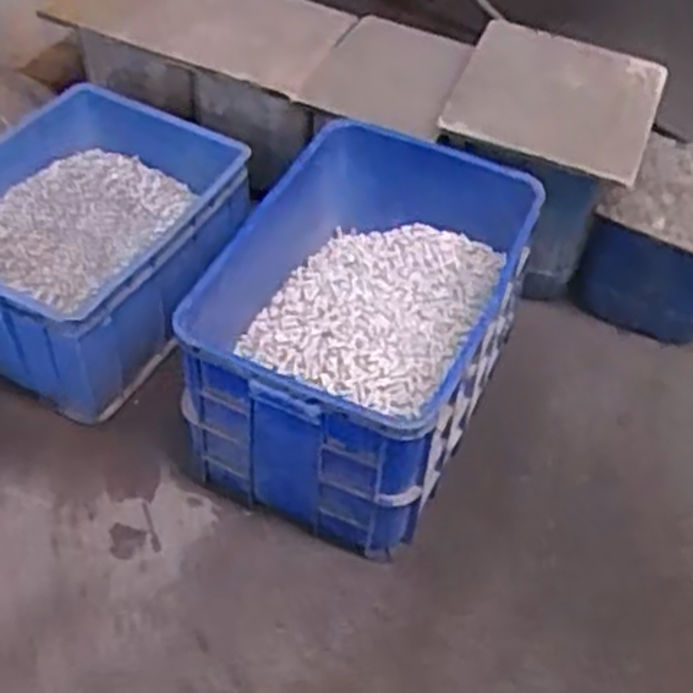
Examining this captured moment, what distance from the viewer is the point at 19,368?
1.67 metres

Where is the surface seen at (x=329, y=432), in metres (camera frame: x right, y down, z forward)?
(-0.024, 0.122, 1.364)

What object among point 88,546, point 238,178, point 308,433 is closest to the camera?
point 308,433

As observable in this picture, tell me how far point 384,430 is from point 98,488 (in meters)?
0.56

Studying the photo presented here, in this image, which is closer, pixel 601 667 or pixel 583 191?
pixel 601 667

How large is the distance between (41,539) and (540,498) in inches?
32.93

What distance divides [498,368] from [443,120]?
1.516 ft

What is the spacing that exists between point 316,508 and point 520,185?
0.66 meters

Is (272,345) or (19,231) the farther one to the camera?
(19,231)

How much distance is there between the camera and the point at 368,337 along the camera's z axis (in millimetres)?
1561

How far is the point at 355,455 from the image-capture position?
1387 millimetres

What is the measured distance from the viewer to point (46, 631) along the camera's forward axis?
1472 mm

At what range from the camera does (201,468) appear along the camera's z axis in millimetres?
1610

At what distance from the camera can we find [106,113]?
1847mm

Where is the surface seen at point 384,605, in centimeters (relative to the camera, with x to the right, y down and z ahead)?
(6.0, 40.7, 150.8)

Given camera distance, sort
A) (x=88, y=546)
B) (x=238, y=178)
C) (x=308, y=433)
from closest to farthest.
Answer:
(x=308, y=433)
(x=88, y=546)
(x=238, y=178)

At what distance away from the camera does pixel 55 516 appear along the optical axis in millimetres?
1584

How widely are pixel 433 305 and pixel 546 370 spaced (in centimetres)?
30.3

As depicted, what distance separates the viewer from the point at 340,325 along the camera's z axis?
5.265 feet

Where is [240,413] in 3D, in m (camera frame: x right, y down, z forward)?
(-0.157, 0.099, 1.419)

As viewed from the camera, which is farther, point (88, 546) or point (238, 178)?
point (238, 178)

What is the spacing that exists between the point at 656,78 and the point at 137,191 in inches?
39.85

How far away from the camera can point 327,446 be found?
1.39 meters
